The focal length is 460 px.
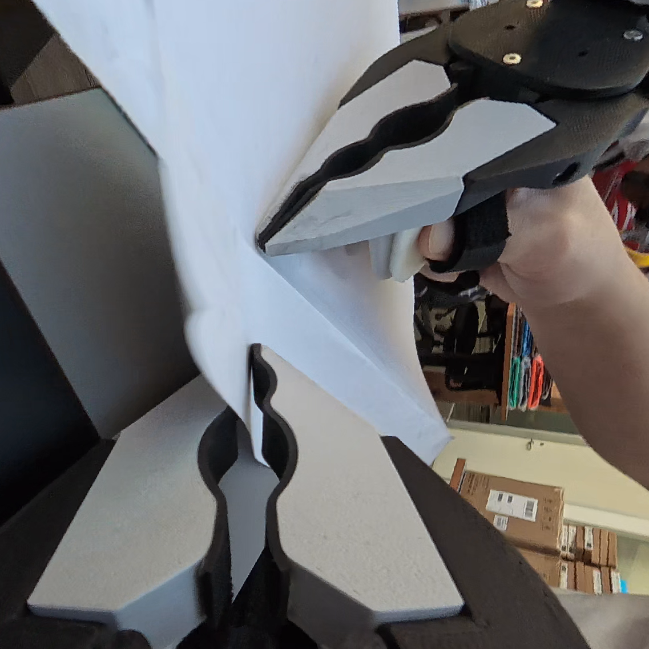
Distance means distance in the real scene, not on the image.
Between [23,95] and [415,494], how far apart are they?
4.25 inches

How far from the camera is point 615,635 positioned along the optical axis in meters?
0.30

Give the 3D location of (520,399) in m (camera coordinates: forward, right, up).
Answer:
(3.054, 1.189, -0.514)

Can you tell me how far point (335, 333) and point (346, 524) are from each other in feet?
0.47

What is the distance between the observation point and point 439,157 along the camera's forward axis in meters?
0.17

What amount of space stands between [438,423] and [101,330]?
9.82 inches

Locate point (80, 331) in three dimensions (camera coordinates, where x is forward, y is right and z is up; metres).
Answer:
(0.095, -0.054, -0.002)

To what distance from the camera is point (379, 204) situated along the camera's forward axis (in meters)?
0.16

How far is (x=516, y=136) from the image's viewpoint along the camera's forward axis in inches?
6.78

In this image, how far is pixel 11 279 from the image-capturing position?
82 mm

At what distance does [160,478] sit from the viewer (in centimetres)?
7.9

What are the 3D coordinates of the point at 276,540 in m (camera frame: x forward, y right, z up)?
(0.068, -0.008, -0.035)

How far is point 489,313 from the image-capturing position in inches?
117.57

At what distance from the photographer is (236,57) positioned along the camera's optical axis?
0.15 metres

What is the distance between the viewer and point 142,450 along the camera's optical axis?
3.37 inches
